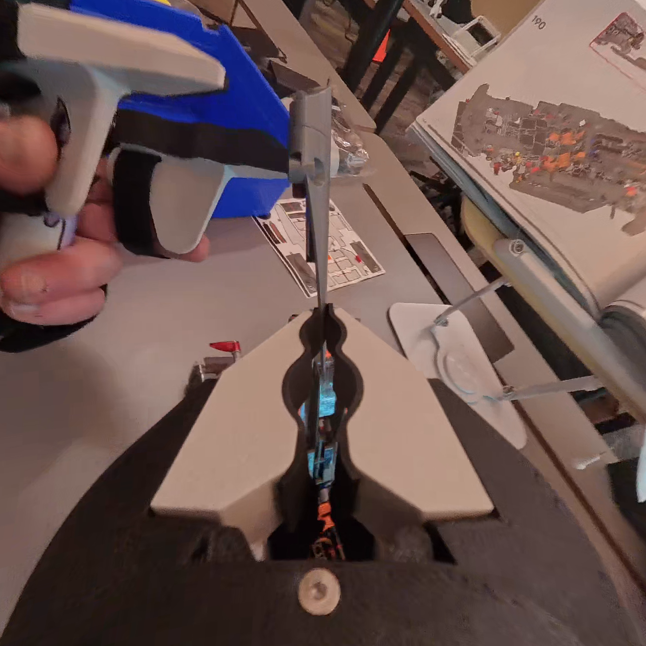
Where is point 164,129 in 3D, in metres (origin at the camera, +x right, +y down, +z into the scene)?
(-0.075, -0.090, 0.174)

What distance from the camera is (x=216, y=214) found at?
15.97 inches

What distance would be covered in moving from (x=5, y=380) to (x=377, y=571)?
28.8 cm

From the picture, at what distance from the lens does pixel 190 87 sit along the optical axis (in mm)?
109

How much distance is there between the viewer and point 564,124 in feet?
1.079

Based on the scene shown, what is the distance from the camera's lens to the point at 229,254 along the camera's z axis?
0.398 m

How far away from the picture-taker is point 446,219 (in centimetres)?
241.9

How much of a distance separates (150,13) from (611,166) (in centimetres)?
47.6

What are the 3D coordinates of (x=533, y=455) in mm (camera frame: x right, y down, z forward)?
(287, 182, 477)

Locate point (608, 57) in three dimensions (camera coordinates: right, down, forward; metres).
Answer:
(0.249, -0.231, 0.328)

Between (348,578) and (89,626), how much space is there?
0.034 meters

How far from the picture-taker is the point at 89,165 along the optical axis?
121 millimetres

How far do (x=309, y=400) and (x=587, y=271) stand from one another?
0.289 m

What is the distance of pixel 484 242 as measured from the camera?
1.170ft

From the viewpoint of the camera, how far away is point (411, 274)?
567 mm

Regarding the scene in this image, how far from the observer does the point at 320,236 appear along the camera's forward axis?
0.410 ft
